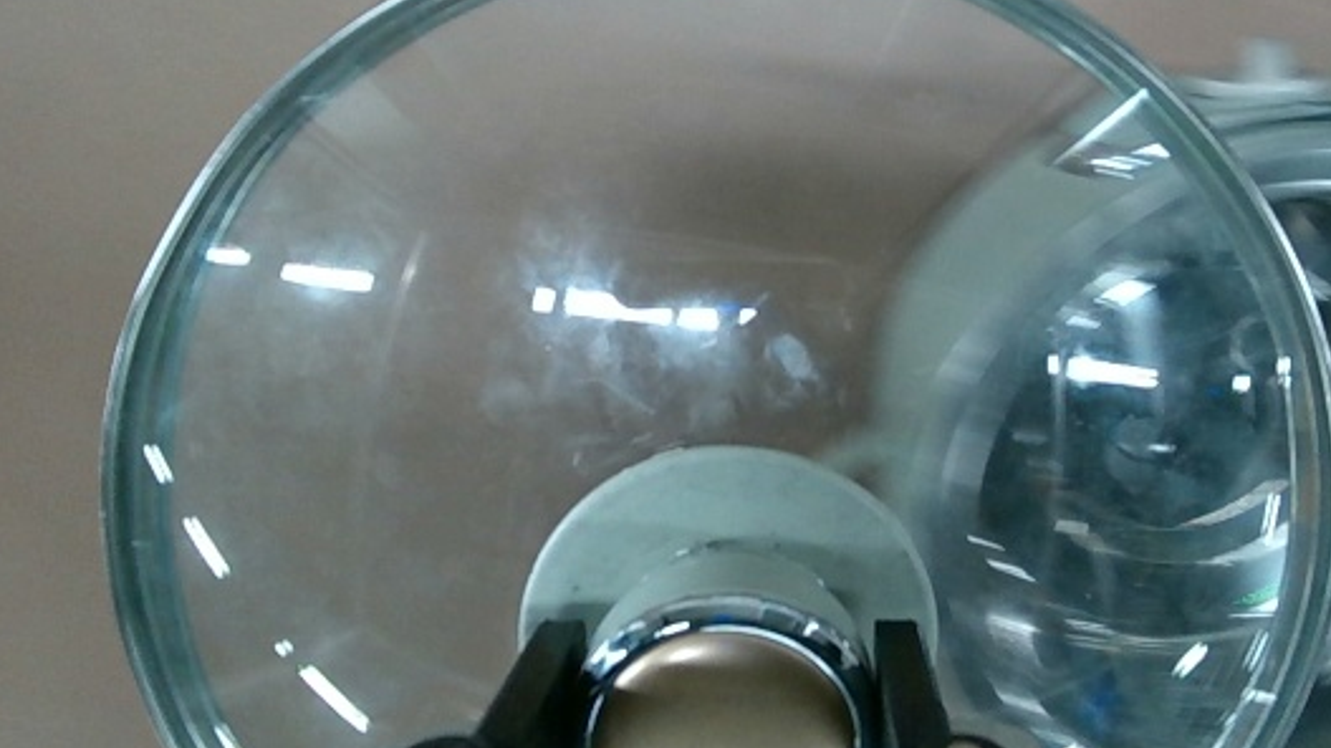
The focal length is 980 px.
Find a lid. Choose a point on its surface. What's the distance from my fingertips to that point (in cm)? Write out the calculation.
Where the fingertips would meet: at (726, 672), depth ≈ 16.4 cm
Lid: at (688, 246), depth ≈ 34.7 cm
Forward = object depth − fingertip depth = 34.7 − 16.4 = 18.3 cm
Right of the fingertips ≈ -2.5 cm
Down from the fingertips ≈ -8.2 cm
Straight-line distance = √(forward² + right² + down²) = √(18.3² + (-2.5)² + (-8.2)²) = 20.2 cm
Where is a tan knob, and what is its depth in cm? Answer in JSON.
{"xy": [721, 739], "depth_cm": 13.6}
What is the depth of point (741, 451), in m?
0.161
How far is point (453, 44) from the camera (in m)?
0.288
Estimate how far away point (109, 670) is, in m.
0.465
